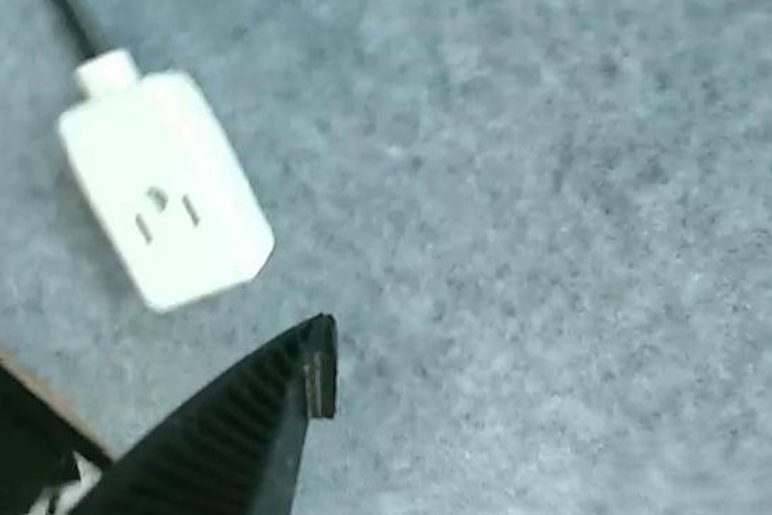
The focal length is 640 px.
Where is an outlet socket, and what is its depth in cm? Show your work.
Pixel: (167, 188)
Opposite edges: (97, 57), (222, 291)
Size in the image = √((222 - 97)² + (291 - 57)²) = 265 px
Real size ≈ 5.9 cm
Distance from the camera = focal length · real size / size in the image = 640 · 5.9 / 265 = 14.2 cm
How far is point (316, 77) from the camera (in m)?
0.154
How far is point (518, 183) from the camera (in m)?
0.165
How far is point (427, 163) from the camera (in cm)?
16.3
